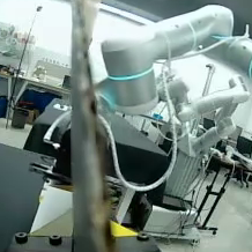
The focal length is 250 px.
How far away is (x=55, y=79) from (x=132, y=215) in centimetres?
339.7

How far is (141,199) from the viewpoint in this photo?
70.39 inches

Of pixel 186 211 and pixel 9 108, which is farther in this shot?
pixel 9 108

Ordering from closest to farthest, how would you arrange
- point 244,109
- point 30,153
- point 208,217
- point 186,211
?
point 30,153 → point 186,211 → point 208,217 → point 244,109

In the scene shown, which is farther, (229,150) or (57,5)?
(57,5)

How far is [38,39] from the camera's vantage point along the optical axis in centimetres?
428.4

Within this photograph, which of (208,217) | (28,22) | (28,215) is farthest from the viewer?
(28,22)

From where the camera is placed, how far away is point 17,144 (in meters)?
2.87

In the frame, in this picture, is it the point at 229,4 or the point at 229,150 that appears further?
the point at 229,4

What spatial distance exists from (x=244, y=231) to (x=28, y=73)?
442.6cm

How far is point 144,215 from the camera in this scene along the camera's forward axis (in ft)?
5.54

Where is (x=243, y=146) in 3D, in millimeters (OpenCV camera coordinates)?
(2175, 358, 4101)

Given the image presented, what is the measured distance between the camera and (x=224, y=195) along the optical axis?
3.51 meters

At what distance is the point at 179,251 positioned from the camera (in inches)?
68.49

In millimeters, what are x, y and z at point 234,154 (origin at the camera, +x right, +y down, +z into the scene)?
(988, 248, 2045)

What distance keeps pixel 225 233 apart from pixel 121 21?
13.581ft

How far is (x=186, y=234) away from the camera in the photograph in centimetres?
183.7

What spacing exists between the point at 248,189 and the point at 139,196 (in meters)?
3.61

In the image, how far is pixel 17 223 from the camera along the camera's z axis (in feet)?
1.16

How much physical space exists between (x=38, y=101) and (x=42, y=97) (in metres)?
0.09

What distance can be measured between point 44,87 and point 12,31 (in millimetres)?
1343

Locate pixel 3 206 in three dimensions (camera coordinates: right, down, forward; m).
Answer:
(-0.219, 0.149, 0.385)

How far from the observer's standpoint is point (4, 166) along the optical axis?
53.7 cm
